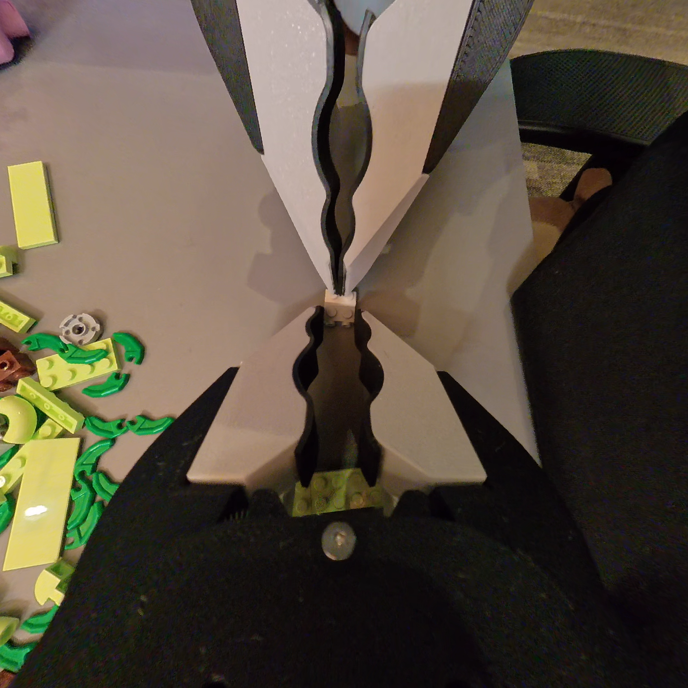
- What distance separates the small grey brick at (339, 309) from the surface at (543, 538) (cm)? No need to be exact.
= 12
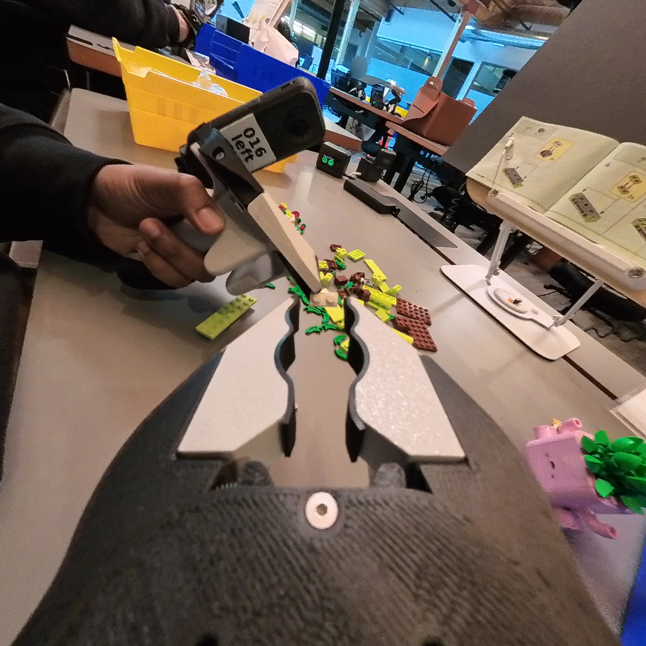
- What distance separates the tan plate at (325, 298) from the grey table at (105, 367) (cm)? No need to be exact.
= 15
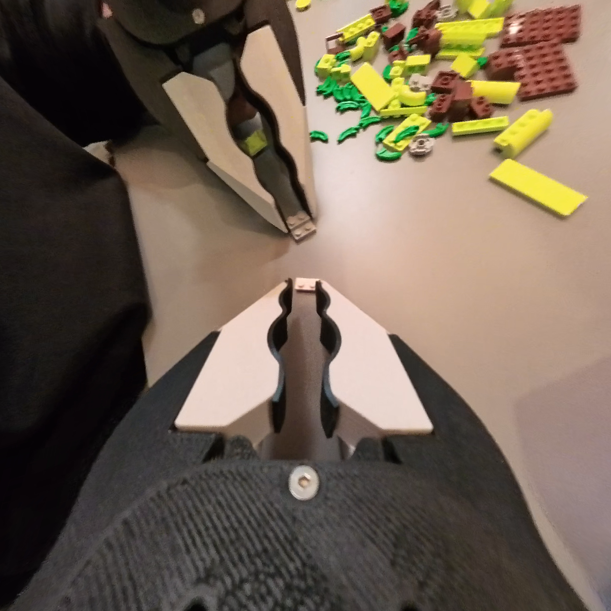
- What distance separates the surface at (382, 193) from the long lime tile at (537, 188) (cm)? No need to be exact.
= 9
